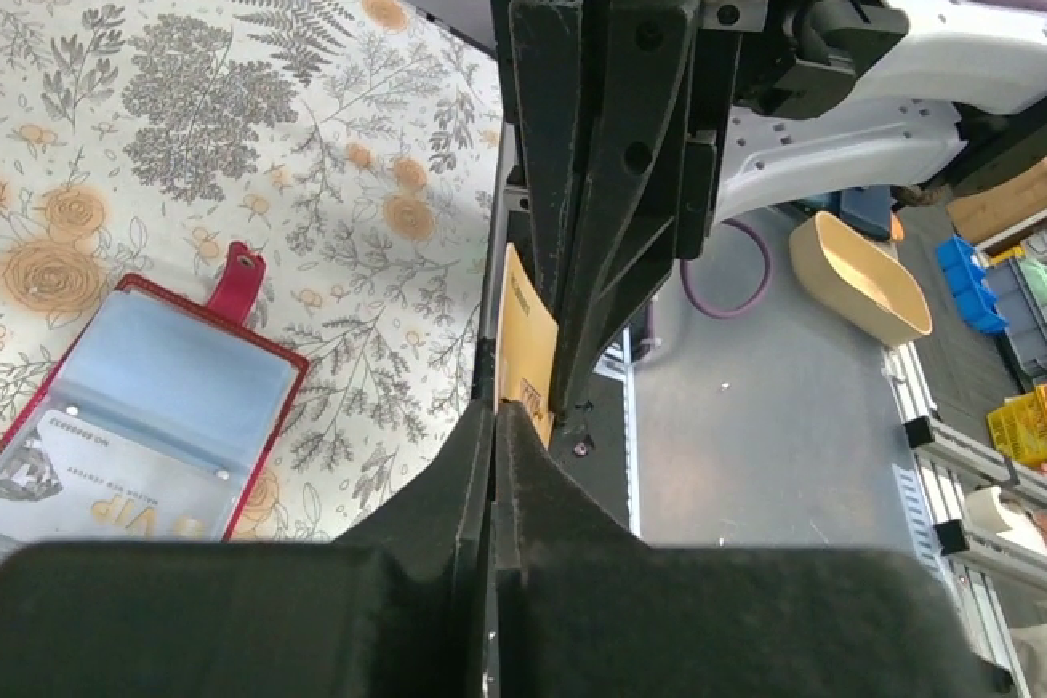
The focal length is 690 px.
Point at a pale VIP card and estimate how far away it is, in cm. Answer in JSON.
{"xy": [85, 485], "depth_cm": 28.9}
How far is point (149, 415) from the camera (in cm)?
31.8
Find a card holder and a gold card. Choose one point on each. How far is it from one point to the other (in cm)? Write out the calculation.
Card holder: pixel (165, 394), depth ≈ 32.5 cm
Gold card: pixel (529, 330), depth ≈ 16.8 cm
Offset across the image ≈ 17.0 cm
Depth offset = 32.5 - 16.8 = 15.7 cm
Straight-line distance = sqrt(offset across the image^2 + depth offset^2) = sqrt(17.0^2 + 15.7^2) = 23.1 cm
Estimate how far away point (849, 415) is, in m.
0.68
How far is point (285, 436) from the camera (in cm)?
36.1
